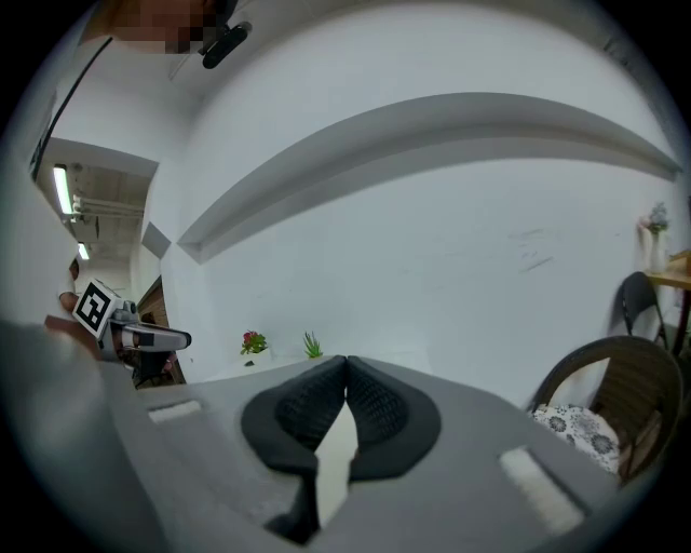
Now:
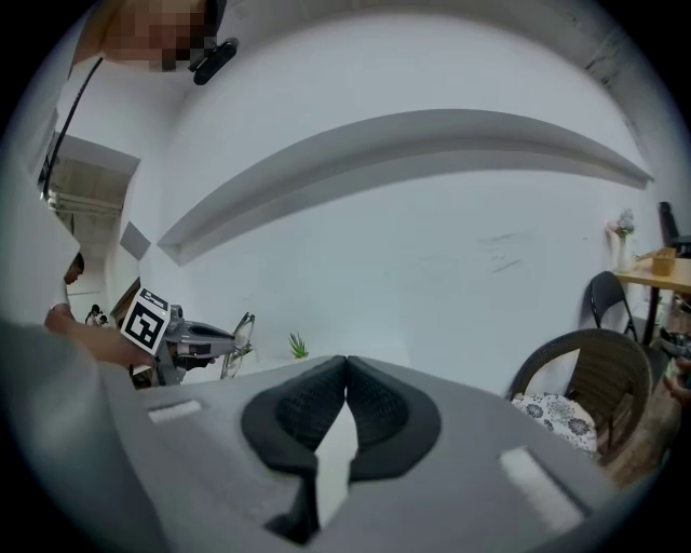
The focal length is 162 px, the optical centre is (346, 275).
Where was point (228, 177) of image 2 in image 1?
[242, 175]
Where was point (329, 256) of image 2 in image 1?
[346, 253]
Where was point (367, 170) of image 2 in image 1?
[385, 161]
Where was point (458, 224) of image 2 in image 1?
[485, 217]
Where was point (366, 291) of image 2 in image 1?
[385, 290]
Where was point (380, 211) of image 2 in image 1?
[400, 204]
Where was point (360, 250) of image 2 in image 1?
[379, 246]
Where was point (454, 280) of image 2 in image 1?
[481, 280]
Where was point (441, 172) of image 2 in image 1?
[464, 161]
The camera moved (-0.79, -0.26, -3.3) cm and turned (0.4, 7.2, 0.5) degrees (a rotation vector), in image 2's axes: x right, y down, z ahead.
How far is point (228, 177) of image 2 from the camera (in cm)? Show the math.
Match in image 1: (242, 175)
Lens distortion: too large to triangulate
Depth ≈ 48.4 cm
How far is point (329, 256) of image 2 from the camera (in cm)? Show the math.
Match in image 1: (346, 253)
Lens distortion: small
Without the rotation = (346, 253) rotated by (-0.4, -7.2, -0.5) degrees = (325, 254)
Parallax in x = 325 − 329 = -4 px, too small to triangulate
Depth ≈ 58.5 cm
